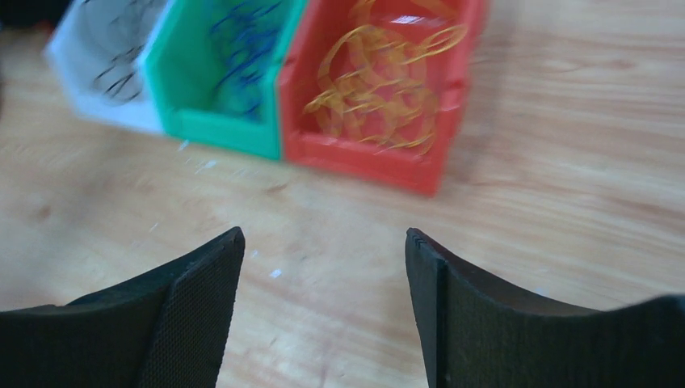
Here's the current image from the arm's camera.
Input: How far off is the red bin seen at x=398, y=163 from whoever took this picture, in mm? No need to be exact. Say it as you would aloud.
Output: Two hundred thirty-nine millimetres.
Input: The red bin sits on which side of the fingers, left or right?
Output: Right.
